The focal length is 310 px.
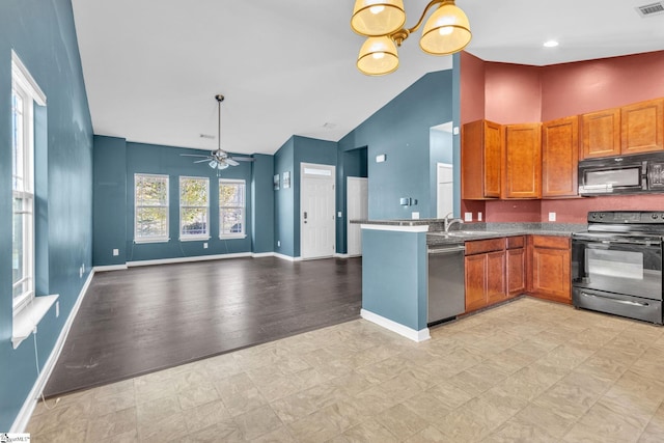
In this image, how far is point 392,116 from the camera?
625cm

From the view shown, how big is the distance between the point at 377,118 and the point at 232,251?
4.87m

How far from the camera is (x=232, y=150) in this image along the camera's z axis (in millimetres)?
7828

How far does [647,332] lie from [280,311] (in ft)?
12.3

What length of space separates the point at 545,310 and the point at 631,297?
0.80 m

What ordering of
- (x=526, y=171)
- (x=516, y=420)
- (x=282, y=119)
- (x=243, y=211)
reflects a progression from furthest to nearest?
1. (x=243, y=211)
2. (x=282, y=119)
3. (x=526, y=171)
4. (x=516, y=420)

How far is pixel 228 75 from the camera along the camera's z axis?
4570mm

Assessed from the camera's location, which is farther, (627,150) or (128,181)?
(128,181)

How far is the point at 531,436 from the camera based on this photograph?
1645mm

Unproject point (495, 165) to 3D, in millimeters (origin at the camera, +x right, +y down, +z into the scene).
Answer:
(2187, -750, 4160)

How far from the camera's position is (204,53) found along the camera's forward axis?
13.2 feet

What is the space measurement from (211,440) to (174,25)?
401 cm

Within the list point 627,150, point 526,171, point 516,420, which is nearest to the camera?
point 516,420

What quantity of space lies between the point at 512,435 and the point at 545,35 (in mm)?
4136

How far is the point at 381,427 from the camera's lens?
5.63ft

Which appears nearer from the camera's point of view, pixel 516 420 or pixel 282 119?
pixel 516 420

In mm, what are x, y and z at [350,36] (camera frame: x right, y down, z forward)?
(239, -2430, 4090)

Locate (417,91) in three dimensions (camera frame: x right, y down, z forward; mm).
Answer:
(1545, -2340, 5609)

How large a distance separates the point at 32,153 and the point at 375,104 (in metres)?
5.37

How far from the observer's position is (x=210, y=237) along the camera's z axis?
7.77 metres

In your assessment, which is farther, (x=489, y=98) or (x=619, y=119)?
(x=489, y=98)

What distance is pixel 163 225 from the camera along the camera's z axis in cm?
723

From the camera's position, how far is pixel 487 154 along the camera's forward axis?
4.05 metres
